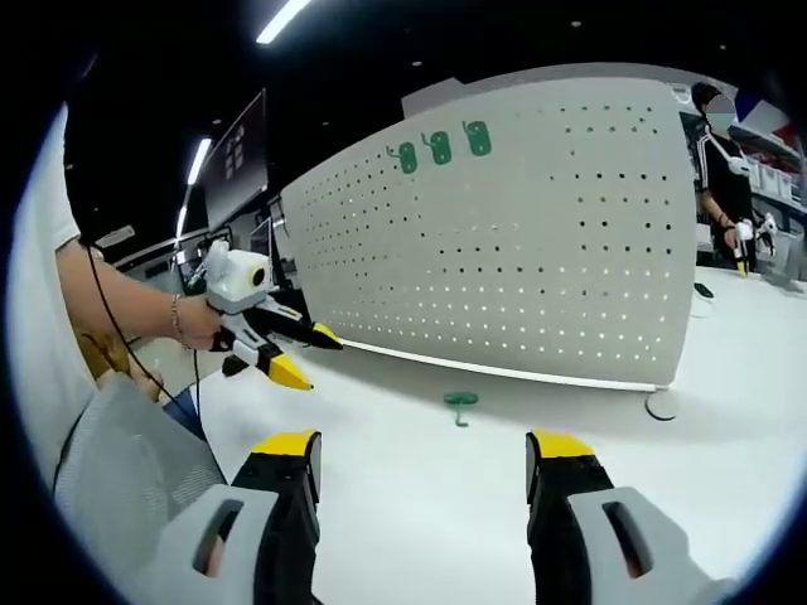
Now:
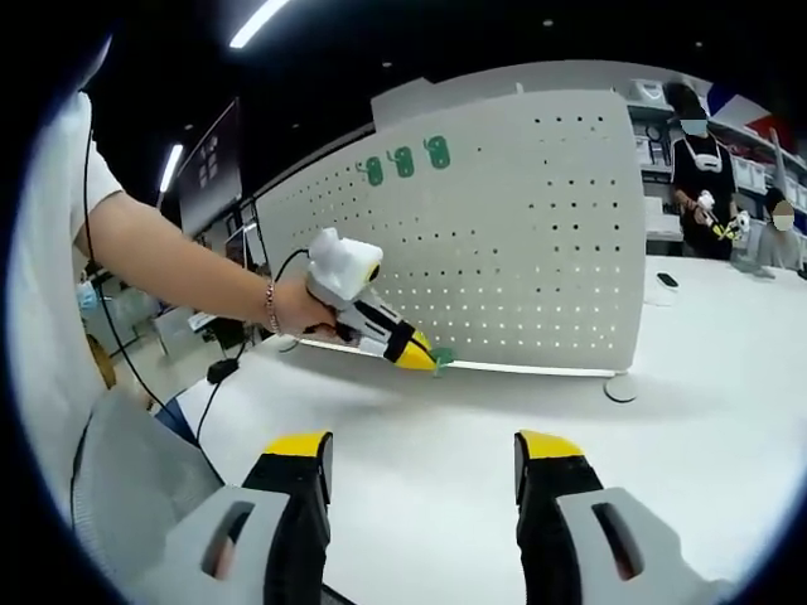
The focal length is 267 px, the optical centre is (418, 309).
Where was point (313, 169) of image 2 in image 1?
[342, 156]
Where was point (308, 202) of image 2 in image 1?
[335, 191]
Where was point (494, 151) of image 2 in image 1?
[537, 140]
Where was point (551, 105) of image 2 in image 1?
[598, 92]
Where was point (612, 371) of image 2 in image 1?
[653, 385]
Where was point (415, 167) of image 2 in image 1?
[452, 153]
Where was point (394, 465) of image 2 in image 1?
[412, 479]
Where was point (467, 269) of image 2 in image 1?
[505, 266]
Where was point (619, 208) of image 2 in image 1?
[671, 206]
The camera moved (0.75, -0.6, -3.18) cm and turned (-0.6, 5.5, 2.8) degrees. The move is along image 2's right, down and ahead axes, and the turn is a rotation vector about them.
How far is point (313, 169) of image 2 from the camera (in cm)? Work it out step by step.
In image 1: (342, 156)
Lens distortion: too large to triangulate
Depth ≈ 40.0 cm
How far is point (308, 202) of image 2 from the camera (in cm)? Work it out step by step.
In image 1: (335, 191)
Lens distortion: too large to triangulate
Depth ≈ 43.5 cm
